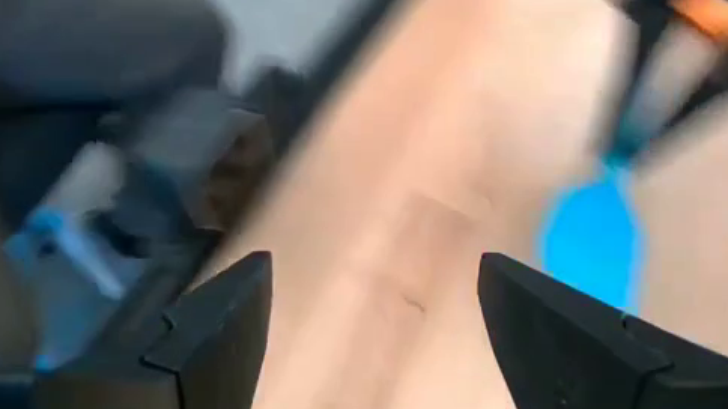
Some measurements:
Work out which of the surface at (185,98) and the surface at (467,236) is closer to the camera.
The surface at (185,98)
Camera distance of the surface at (564,48)?
~314 mm
Any idea how far the surface at (215,388) is from the surface at (218,345)?
~6 mm
Distance of the surface at (218,345) from the lens?
~71 mm
Estimate the distance from the camera to the surface at (479,47).
~307 mm
Distance between the surface at (564,48) and the surface at (479,47) please
~56 mm
Estimate depth: the surface at (646,39).
~206 mm
